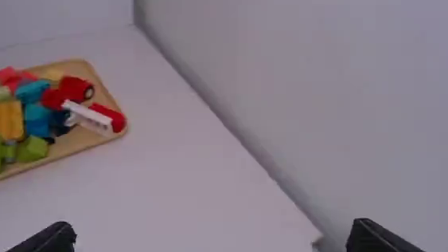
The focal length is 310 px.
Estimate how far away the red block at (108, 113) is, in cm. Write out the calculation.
Actual size: about 6.6 cm
Edges: (98, 103), (123, 128)
Apparent size = sqrt((123 - 98)^2 + (128 - 103)^2) = 35 px
Distance = focal length * actual size / apparent size = 310 * 6.6 / 35 = 58.5 cm
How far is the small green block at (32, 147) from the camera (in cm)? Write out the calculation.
Actual size: about 4.1 cm
Edges: (32, 135), (32, 161)
Apparent size = 161 - 135 = 26 px
Distance = focal length * actual size / apparent size = 310 * 4.1 / 26 = 48.9 cm
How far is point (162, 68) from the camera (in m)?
0.743
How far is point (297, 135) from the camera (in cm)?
49.8
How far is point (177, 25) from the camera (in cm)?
72.0
